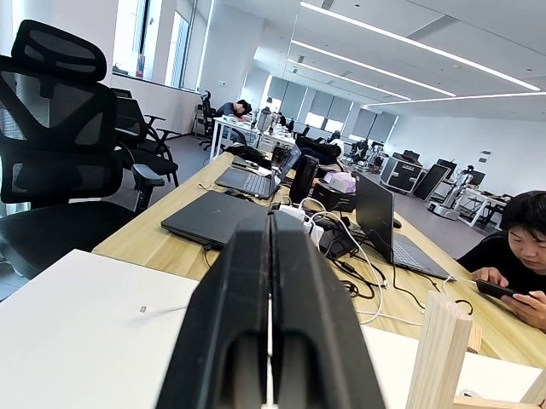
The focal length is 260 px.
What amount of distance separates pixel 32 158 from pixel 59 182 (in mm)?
132

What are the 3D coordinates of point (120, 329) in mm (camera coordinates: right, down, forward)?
(-209, 165, 362)

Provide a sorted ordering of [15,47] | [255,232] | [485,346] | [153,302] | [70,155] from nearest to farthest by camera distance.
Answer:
[255,232]
[153,302]
[485,346]
[15,47]
[70,155]

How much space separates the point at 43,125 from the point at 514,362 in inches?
66.47

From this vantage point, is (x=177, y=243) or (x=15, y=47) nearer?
(x=177, y=243)

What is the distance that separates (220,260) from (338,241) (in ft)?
2.631

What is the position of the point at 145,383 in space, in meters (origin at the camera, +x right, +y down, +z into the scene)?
(-0.149, 0.205, 0.309)

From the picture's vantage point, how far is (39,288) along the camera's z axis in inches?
14.98

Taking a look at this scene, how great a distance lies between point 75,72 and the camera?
1.051 meters

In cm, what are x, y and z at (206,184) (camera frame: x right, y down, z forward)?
(-26.3, -10.8, 104.1)

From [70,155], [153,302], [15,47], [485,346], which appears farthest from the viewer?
[70,155]

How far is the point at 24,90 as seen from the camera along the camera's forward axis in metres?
0.960

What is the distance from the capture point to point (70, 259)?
45.0 cm

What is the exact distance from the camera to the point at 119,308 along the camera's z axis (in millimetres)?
392

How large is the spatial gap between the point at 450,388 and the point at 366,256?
2.156 feet

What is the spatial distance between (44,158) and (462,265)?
1774mm

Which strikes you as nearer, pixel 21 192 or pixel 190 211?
pixel 190 211

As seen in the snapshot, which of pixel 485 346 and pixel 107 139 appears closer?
pixel 485 346

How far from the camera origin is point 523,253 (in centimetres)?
81.7

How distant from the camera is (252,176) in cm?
135.7

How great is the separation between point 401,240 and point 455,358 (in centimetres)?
100.1

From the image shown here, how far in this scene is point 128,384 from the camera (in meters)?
0.301

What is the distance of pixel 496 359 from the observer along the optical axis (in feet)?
1.827
